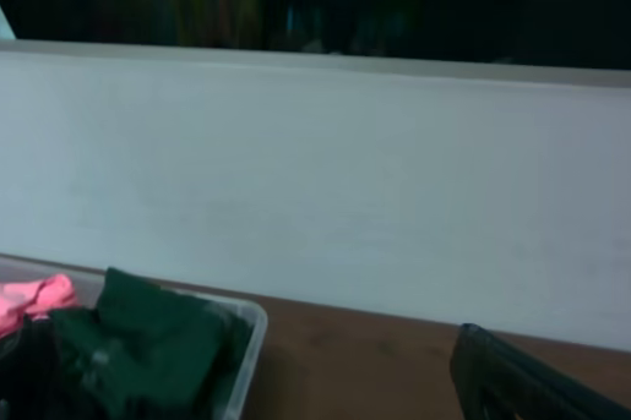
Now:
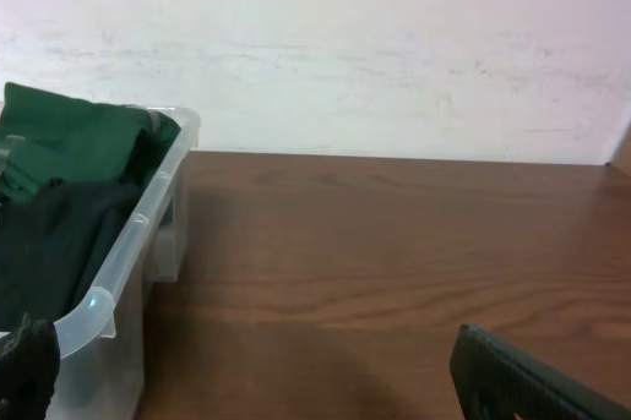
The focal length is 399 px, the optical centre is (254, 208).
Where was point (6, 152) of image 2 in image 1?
[105, 359]
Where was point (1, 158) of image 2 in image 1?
[100, 366]
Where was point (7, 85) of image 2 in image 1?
[109, 269]
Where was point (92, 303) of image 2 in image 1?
out of view
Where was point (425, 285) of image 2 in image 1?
out of view
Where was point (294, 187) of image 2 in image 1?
[349, 356]
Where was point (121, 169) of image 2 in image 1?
[197, 393]
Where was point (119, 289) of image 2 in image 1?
out of view
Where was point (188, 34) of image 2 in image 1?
[262, 198]
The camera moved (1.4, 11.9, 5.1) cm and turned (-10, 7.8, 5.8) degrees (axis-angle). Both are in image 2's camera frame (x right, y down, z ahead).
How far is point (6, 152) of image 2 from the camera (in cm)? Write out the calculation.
Match in image 1: (105, 359)
Lens distortion: small
Without the rotation = (105, 359) rotated by (10, -7.8, -5.8) degrees = (63, 307)
Shift in y = 307 - 152 = 155 px
Pixels from centre = 307 - 208 = 99 px
Depth = (focal length * move down - pixels from centre * move ahead) / shift = (399 * 11.9 - 99 * 5.1) / 155 = (4748.1 - 504.9) / 155 = 4243.2 / 155 = 27.4 cm
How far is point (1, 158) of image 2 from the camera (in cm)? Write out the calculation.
Match in image 1: (100, 366)
Lens distortion: small
Without the rotation = (100, 366) rotated by (10, -7.8, -5.8) degrees = (59, 314)
Shift in y = 314 - 158 = 156 px
Pixels from centre = 314 - 208 = 106 px
Depth = (focal length * move down - pixels from centre * move ahead) / shift = (399 * 11.9 - 106 * 5.1) / 156 = (4748.1 - 540.6) / 156 = 4207.5 / 156 = 27.0 cm
